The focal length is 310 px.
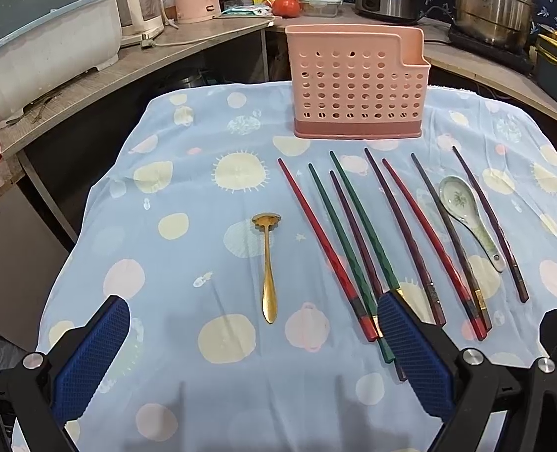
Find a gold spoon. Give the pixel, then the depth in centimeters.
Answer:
(269, 263), 26.9 centimeters

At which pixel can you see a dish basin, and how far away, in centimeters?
(38,38), 35.7 centimeters

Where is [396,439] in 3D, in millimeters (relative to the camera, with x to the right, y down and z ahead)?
(86, 150, 162)

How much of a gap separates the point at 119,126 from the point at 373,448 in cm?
100.2

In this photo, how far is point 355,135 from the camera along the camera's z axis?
389mm

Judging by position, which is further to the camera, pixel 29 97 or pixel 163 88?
pixel 163 88

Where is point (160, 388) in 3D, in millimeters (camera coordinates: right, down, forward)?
(-85, 124, 192)

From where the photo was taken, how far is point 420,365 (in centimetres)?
8.0

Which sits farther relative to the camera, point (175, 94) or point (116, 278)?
point (175, 94)

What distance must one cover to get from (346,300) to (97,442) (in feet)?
0.756

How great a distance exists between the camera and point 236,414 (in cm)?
18.2

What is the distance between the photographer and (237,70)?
0.919 m

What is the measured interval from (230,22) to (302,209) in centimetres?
71.5

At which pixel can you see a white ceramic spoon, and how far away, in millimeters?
[468,219], 288 millimeters

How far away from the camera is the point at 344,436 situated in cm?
16.9

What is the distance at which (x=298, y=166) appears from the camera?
358mm

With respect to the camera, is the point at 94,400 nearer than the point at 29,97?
Yes

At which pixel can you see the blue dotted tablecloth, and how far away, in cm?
[251,404], 18.8 cm

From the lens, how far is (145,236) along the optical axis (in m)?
0.295

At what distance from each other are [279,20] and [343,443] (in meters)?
1.039

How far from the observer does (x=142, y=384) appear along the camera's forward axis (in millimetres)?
193

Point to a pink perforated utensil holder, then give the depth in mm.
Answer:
[357, 83], 336 mm
